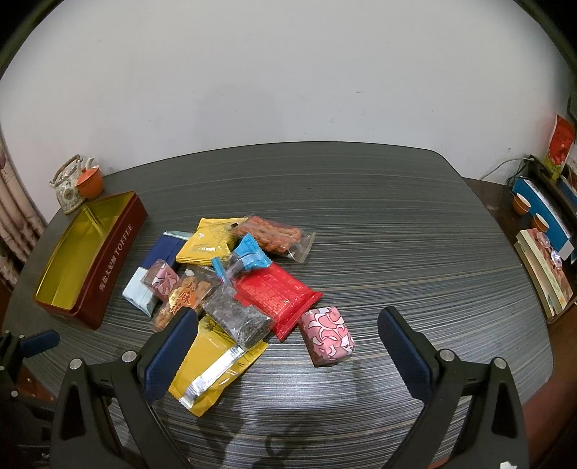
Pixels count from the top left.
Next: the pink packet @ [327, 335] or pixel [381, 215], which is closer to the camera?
The pink packet @ [327, 335].
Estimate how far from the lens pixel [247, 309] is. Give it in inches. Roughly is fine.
Approx. 7 inches.
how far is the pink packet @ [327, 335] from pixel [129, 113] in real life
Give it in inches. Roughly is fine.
Approx. 25 inches.
